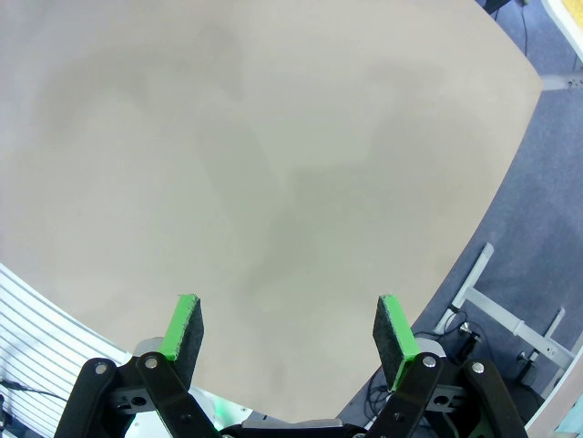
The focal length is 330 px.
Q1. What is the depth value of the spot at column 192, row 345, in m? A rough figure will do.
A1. About 0.11 meters.

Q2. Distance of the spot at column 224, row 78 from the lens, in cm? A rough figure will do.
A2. About 29 centimeters.

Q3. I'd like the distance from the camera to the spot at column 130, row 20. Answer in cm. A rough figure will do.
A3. About 26 centimeters.

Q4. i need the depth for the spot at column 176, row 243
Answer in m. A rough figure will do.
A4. About 0.31 meters.

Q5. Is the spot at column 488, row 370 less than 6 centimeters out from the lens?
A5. No.

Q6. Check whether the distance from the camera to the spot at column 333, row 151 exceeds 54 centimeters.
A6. No.

